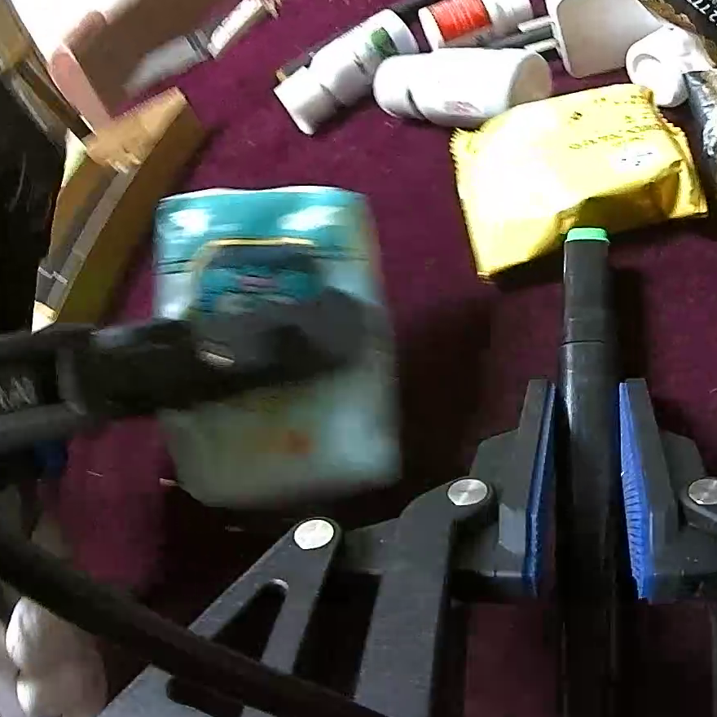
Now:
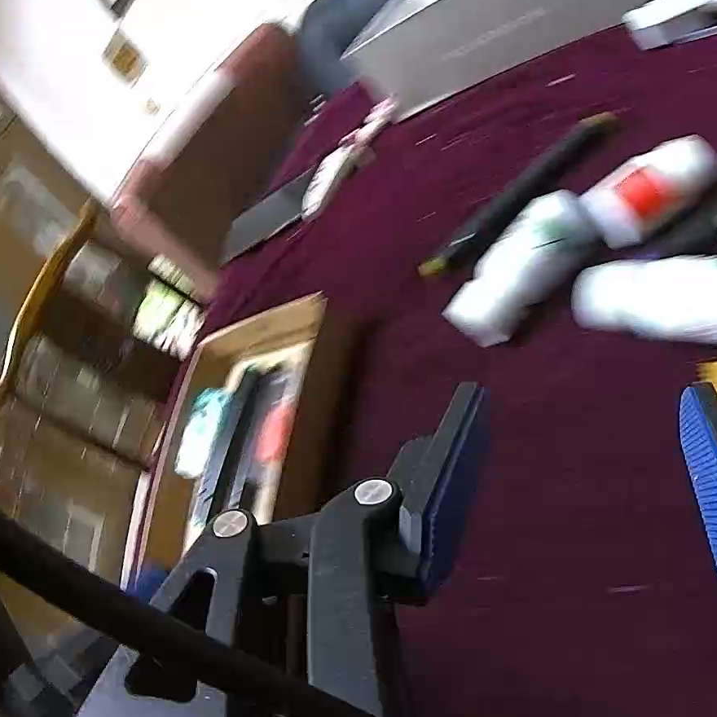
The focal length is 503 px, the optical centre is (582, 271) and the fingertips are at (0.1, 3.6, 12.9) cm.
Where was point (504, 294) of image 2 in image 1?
[320, 86]
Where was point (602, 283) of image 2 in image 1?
[393, 68]
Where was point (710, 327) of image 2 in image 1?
[472, 107]
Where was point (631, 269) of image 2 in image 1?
[420, 58]
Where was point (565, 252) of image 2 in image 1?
[380, 57]
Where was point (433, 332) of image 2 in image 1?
[263, 131]
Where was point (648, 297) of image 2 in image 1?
[424, 81]
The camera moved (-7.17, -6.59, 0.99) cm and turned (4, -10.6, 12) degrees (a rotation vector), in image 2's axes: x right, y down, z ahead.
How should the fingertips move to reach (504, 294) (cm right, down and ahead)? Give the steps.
Same point in image 1: (320, 86)
Lens distortion: too large to triangulate
Estimated depth ≈ 24.3 cm
Right of the camera = (x - centre x) × depth / focal length = (504 - 582) × 24.3 / 503 = -3.8 cm
Down from the camera = (y - centre y) × depth / focal length = (294 - 271) × 24.3 / 503 = 1.1 cm
From the fingertips = (right, down, depth) - fingertips = (-3.8, 1.1, 24.3) - (0.1, 3.6, 12.9) = (-3.9, -2.5, 11.4) cm
Between the fingers? no
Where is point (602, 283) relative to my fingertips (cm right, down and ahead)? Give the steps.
Same point in image 1: (393, 68)
Lens distortion: too large to triangulate
Estimated depth ≈ 21.2 cm
Right of the camera = (x - centre x) × depth / focal length = (602 - 582) × 21.2 / 503 = 0.8 cm
Down from the camera = (y - centre y) × depth / focal length = (283 - 271) × 21.2 / 503 = 0.5 cm
From the fingertips = (right, down, depth) - fingertips = (0.8, 0.5, 21.2) - (0.1, 3.6, 12.9) = (0.7, -3.1, 8.3) cm
Between the fingers? no
